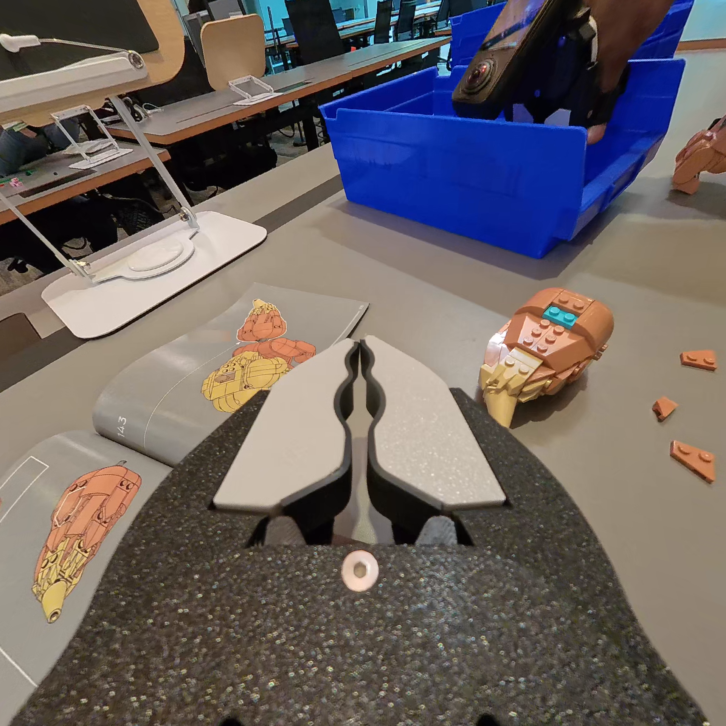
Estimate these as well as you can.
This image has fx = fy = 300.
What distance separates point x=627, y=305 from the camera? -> 9.1 in.
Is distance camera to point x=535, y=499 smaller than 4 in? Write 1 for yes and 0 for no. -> 1
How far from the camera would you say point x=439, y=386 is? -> 3.8 in.
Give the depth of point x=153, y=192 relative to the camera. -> 81.7 in.
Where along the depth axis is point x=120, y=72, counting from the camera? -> 11.5 in.
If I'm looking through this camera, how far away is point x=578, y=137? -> 7.8 in.
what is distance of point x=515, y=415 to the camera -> 7.2 in.
